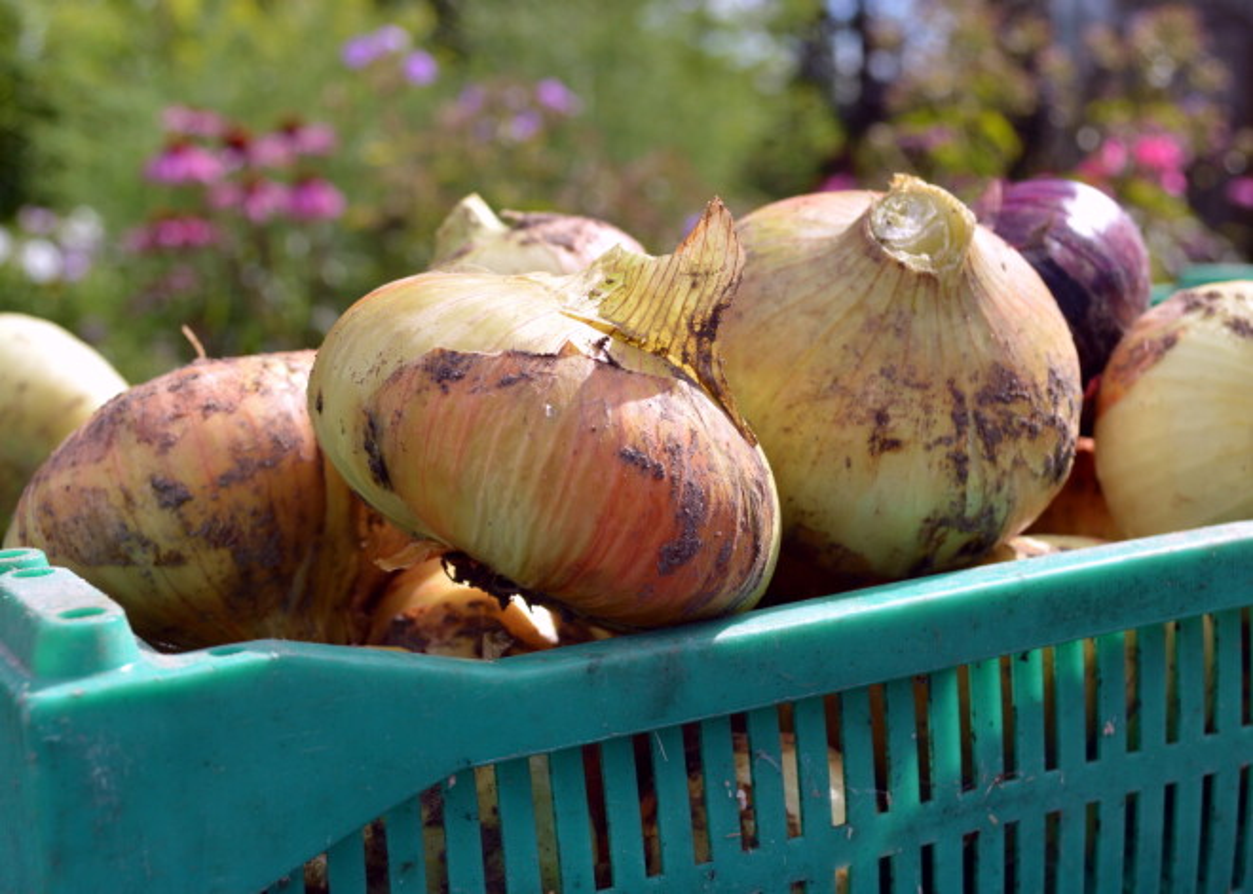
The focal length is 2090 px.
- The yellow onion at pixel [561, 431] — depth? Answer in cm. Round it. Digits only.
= 42
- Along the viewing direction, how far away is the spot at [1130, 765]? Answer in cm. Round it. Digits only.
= 46
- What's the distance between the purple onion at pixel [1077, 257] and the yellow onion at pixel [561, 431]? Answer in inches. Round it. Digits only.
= 7
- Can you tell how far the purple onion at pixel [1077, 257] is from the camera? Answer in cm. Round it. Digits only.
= 53
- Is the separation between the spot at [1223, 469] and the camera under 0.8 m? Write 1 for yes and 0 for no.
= 1
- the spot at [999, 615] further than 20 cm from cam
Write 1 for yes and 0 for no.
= 1
